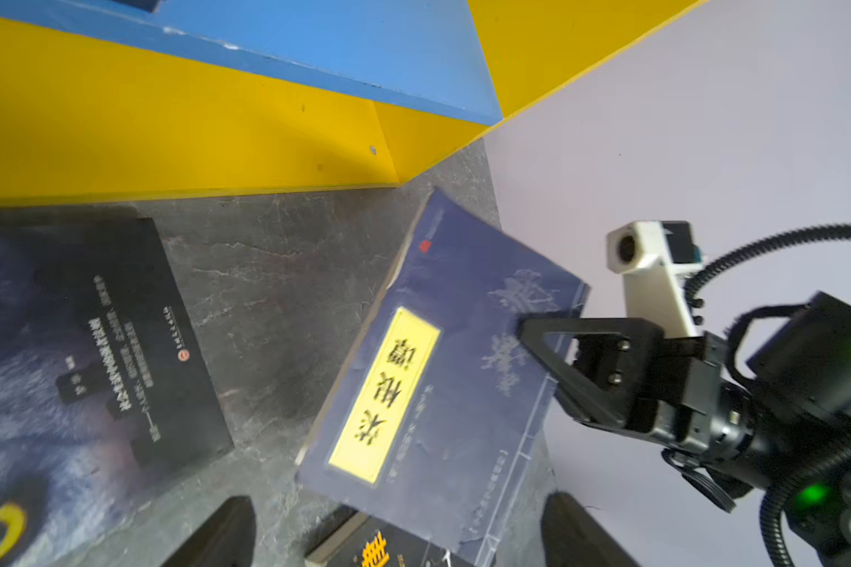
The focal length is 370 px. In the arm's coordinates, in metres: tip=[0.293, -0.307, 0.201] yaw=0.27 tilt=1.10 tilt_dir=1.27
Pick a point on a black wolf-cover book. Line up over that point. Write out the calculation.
Black wolf-cover book: pixel (35, 401)
Where the gripper would land: (154, 494)
Offset right in the image: about -0.060 m
Offset up in the image: about 0.039 m
Image right, in the arm's axes = (cos(yaw), sin(yaw)) = (cos(0.27), sin(0.27)) = (0.964, 0.267)
Image up, in the arm's axes = (-sin(yaw), cos(yaw)) = (-0.267, 0.964)
Move = offset right * image right + offset up * image up = -0.060 * (0.964, 0.267) + 0.039 * (-0.267, 0.964) = (-0.068, 0.022) m
New position = tip + move = (0.293, -0.307) + (-0.068, 0.022) = (0.225, -0.285) m
Distance to move = sqrt((-0.068)^2 + 0.022^2) = 0.071 m
Lined up to begin with (within 0.02 m)? 0.071 >= 0.02, so no
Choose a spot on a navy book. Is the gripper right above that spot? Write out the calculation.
Navy book: pixel (431, 417)
Where the gripper would land: (154, 494)
Offset right in the image: about 0.112 m
Offset up in the image: about 0.038 m
Image right, in the arm's axes = (cos(yaw), sin(yaw)) = (cos(0.27), sin(0.27)) = (0.964, 0.267)
Image up, in the arm's axes = (-sin(yaw), cos(yaw)) = (-0.267, 0.964)
Move = offset right * image right + offset up * image up = 0.112 * (0.964, 0.267) + 0.038 * (-0.267, 0.964) = (0.098, 0.067) m
New position = tip + move = (0.293, -0.307) + (0.098, 0.067) = (0.391, -0.240) m
Distance to move = sqrt(0.098^2 + 0.067^2) = 0.119 m
Lined up (within 0.02 m)? 0.119 >= 0.02, so no
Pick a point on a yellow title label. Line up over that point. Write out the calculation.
Yellow title label: pixel (382, 401)
Where the gripper would land: (154, 494)
Offset right in the image: about 0.087 m
Offset up in the image: about 0.047 m
Image right, in the arm's axes = (cos(yaw), sin(yaw)) = (cos(0.27), sin(0.27)) = (0.964, 0.267)
Image up, in the arm's axes = (-sin(yaw), cos(yaw)) = (-0.267, 0.964)
Move = offset right * image right + offset up * image up = 0.087 * (0.964, 0.267) + 0.047 * (-0.267, 0.964) = (0.071, 0.069) m
New position = tip + move = (0.293, -0.307) + (0.071, 0.069) = (0.364, -0.238) m
Distance to move = sqrt(0.071^2 + 0.069^2) = 0.099 m
Lined up to begin with (within 0.02 m)? 0.099 >= 0.02, so no
